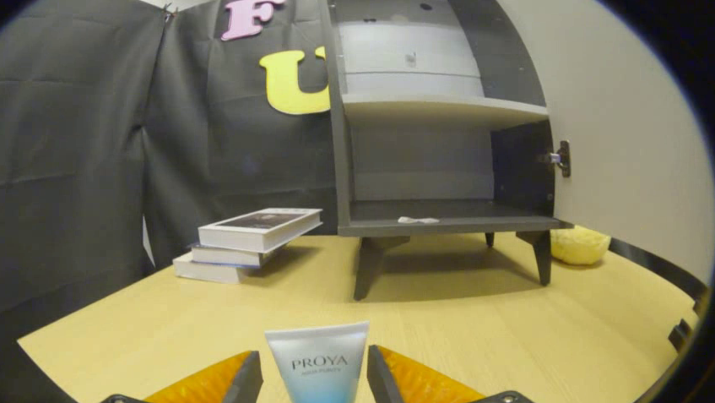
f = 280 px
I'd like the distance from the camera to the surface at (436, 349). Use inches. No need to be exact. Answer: Around 11in.
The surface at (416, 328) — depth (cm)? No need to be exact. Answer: Roughly 32cm from the viewpoint.
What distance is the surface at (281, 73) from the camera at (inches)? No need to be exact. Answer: The depth is 34in.
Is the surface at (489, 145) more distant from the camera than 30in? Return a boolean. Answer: False
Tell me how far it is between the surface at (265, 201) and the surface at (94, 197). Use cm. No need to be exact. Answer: About 65cm.
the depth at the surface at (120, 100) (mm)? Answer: About 675mm.
